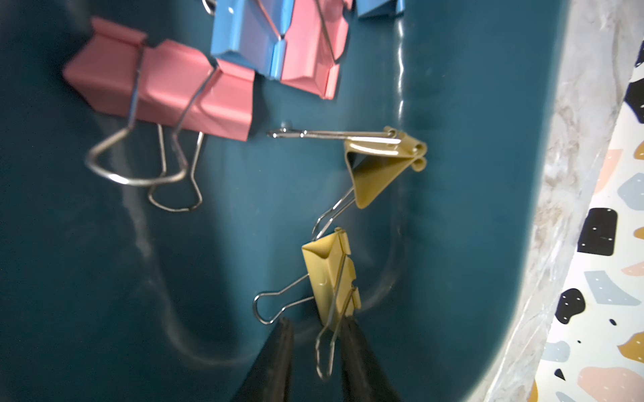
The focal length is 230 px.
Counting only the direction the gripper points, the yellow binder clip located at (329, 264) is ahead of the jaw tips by 24 millimetres.
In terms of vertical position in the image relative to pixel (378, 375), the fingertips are further up.
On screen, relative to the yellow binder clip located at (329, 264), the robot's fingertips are lower.
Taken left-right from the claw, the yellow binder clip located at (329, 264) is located 5 millimetres right.
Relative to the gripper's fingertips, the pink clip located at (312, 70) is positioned 3 millimetres left, 91 millimetres up and 39 millimetres forward.
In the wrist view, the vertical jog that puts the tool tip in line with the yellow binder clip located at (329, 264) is 11 millimetres up.
